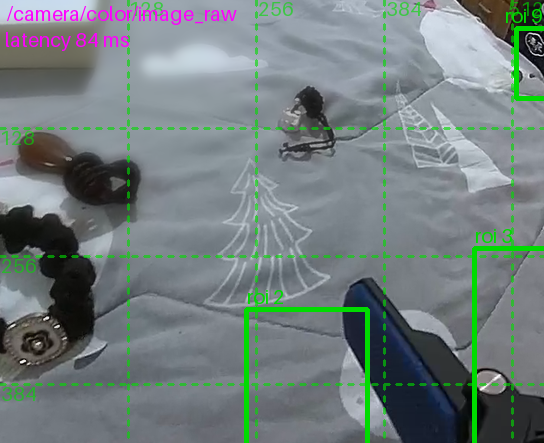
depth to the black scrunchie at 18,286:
172 mm
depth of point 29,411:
144 mm
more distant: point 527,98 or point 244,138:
Point 527,98
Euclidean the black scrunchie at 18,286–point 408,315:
166 mm
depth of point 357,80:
310 mm
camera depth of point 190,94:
272 mm
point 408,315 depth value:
202 mm
